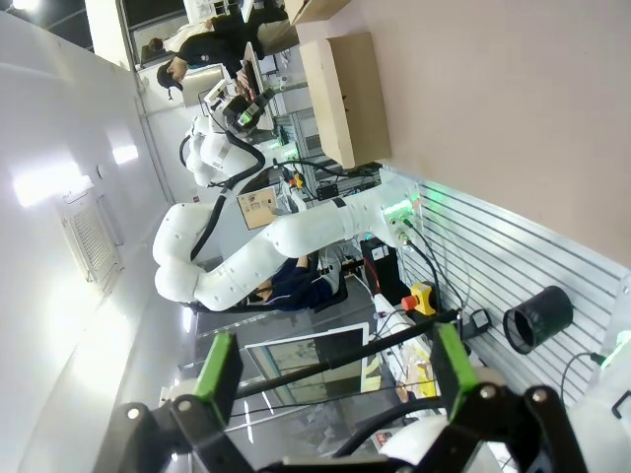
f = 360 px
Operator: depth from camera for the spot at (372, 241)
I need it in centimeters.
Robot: About 248.0 centimeters.
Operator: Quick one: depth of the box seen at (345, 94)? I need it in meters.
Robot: About 0.579 meters.
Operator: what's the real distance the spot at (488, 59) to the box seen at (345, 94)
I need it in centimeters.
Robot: About 30.3 centimeters.
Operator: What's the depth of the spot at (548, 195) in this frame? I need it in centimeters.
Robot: About 30.4 centimeters.
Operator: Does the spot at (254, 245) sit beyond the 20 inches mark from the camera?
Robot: Yes.
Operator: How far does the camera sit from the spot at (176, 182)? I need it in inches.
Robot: About 240.7 inches.
